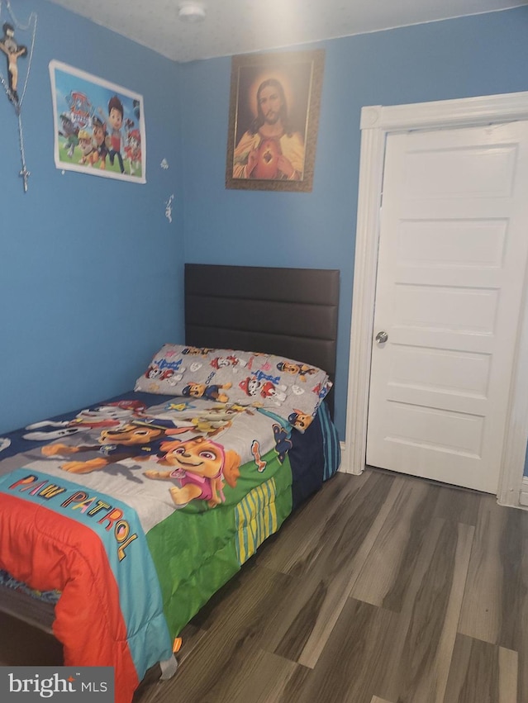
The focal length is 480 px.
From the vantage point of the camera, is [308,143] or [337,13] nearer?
[337,13]

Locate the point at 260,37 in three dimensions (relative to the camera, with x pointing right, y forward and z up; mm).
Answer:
(-18, 2602, 1686)

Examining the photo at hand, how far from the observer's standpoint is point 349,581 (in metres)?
2.05

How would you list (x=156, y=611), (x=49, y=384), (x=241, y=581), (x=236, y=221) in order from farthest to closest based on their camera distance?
(x=236, y=221) → (x=49, y=384) → (x=241, y=581) → (x=156, y=611)

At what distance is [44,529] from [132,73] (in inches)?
95.3

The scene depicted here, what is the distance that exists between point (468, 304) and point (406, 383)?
1.87 feet

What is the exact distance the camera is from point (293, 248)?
2.91 meters

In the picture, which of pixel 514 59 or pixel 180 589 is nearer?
pixel 180 589

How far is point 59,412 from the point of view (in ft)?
8.19

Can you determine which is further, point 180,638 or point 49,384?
point 49,384

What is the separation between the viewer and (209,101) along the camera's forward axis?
3.01 meters

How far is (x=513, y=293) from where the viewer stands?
2483 millimetres

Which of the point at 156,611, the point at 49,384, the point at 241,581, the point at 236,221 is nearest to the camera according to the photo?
the point at 156,611

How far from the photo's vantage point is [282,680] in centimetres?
158

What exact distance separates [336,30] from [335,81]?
0.77ft

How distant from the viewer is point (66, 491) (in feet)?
5.21

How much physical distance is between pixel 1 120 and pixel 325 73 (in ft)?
5.43

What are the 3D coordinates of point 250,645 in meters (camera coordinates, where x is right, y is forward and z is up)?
(-0.05, 1.71, -1.04)

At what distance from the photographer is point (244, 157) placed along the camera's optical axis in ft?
9.66

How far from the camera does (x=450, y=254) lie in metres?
2.60

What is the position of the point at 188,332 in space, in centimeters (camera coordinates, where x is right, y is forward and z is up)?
(-51, 329, 13)

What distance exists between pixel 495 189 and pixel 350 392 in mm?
1329

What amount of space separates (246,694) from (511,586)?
3.96ft
